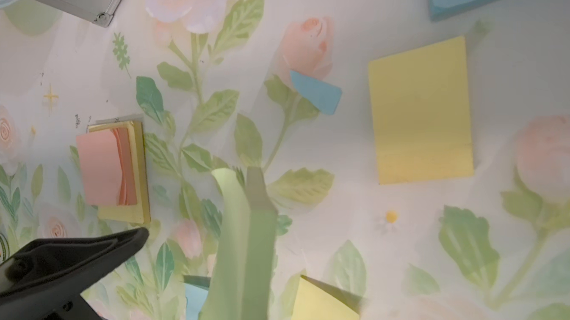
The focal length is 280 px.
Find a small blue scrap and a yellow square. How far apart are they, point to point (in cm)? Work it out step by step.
Small blue scrap: at (323, 94), depth ≈ 21.6 cm
Yellow square: at (323, 319), depth ≈ 24.0 cm
Offset in the image plane ≈ 17.1 cm
Depth offset = 24.0 - 21.6 = 2.4 cm
Straight-line distance = sqrt(offset in the image plane^2 + depth offset^2) = sqrt(17.1^2 + 2.4^2) = 17.3 cm
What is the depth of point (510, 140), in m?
0.170
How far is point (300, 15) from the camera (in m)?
0.216
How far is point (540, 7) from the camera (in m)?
0.157
